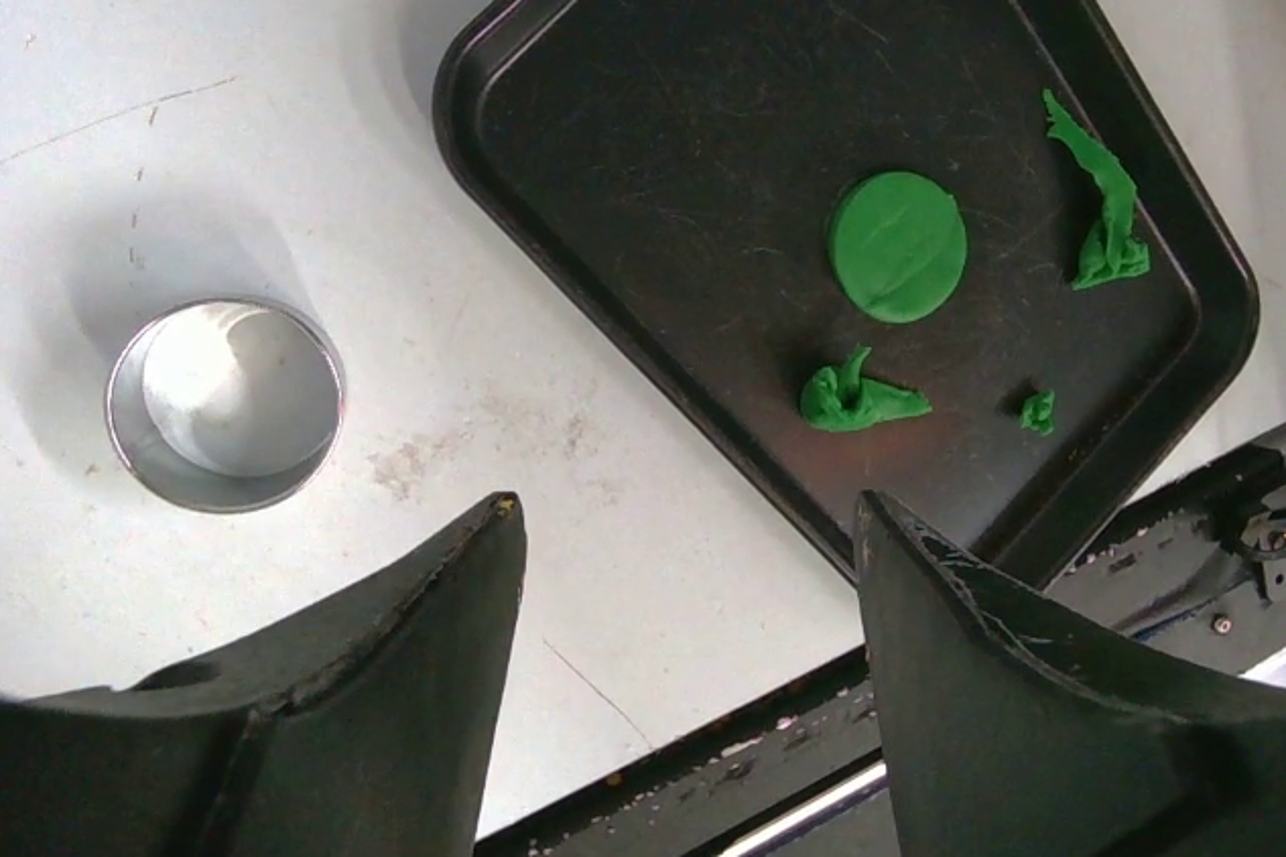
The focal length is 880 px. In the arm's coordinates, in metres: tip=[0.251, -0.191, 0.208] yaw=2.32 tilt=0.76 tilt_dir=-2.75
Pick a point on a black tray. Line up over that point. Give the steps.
Black tray: pixel (728, 59)
Spot straight below the gripper: (532, 358)
Offset right in the image ≈ 0.079 m
Offset up in the image ≈ 0.113 m
Image right, in the arm's axes = (cos(yaw), sin(yaw)) = (cos(2.32), sin(2.32)) = (-0.681, 0.732)
Image up, in the arm's axes = (-sin(yaw), cos(yaw)) = (-0.732, -0.681)
Move = offset right × image right + offset up × image up = 0.079 × (-0.681, 0.732) + 0.113 × (-0.732, -0.681) = (-0.137, -0.019) m
Goal = tip + move = (0.251, -0.191) + (-0.137, -0.019) = (0.114, -0.210) m
Distance to move = √((-0.137)² + (-0.019)²) = 0.138 m
Already lined up (within 0.02 m)? 0.138 ≥ 0.02, so no
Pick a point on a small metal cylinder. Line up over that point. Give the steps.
Small metal cylinder: pixel (224, 380)
Spot straight below the gripper: (532, 358)
Offset right in the image ≈ -0.107 m
Offset up in the image ≈ -0.002 m
Image right, in the arm's axes = (cos(yaw), sin(yaw)) = (cos(2.32), sin(2.32)) = (-0.681, 0.732)
Image up, in the arm's axes = (-sin(yaw), cos(yaw)) = (-0.732, -0.681)
Move = offset right × image right + offset up × image up = -0.107 × (-0.681, 0.732) + (-0.002) × (-0.732, -0.681) = (0.074, -0.077) m
Goal = tip + move = (0.251, -0.191) + (0.074, -0.077) = (0.325, -0.268) m
Distance to move = √(0.074² + (-0.077)²) = 0.107 m
Already lined up (within 0.02 m)? 0.107 ≥ 0.02, so no
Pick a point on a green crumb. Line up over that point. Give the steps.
Green crumb: pixel (854, 401)
Spot straight below the gripper: (532, 358)
Offset right in the image ≈ 0.131 m
Offset up in the image ≈ -0.022 m
Image right, in the arm's axes = (cos(yaw), sin(yaw)) = (cos(2.32), sin(2.32)) = (-0.681, 0.732)
Image up, in the arm's axes = (-sin(yaw), cos(yaw)) = (-0.732, -0.681)
Move = offset right × image right + offset up × image up = 0.131 × (-0.681, 0.732) + (-0.022) × (-0.732, -0.681) = (-0.073, 0.111) m
Goal = tip + move = (0.251, -0.191) + (-0.073, 0.111) = (0.178, -0.080) m
Distance to move = √((-0.073)² + 0.111²) = 0.133 m
Already lined up (within 0.02 m)? 0.133 ≥ 0.02, so no
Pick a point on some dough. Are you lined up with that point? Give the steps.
Dough: pixel (901, 246)
Spot straight below the gripper: (532, 358)
Offset right in the image ≈ 0.156 m
Offset up in the image ≈ 0.042 m
Image right, in the arm's axes = (cos(yaw), sin(yaw)) = (cos(2.32), sin(2.32)) = (-0.681, 0.732)
Image up, in the arm's axes = (-sin(yaw), cos(yaw)) = (-0.732, -0.681)
Move = offset right × image right + offset up × image up = 0.156 × (-0.681, 0.732) + 0.042 × (-0.732, -0.681) = (-0.137, 0.086) m
Goal = tip + move = (0.251, -0.191) + (-0.137, 0.086) = (0.114, -0.105) m
Distance to move = √((-0.137)² + 0.086²) = 0.162 m
Lined up (within 0.02 m)? 0.162 ≥ 0.02, so no
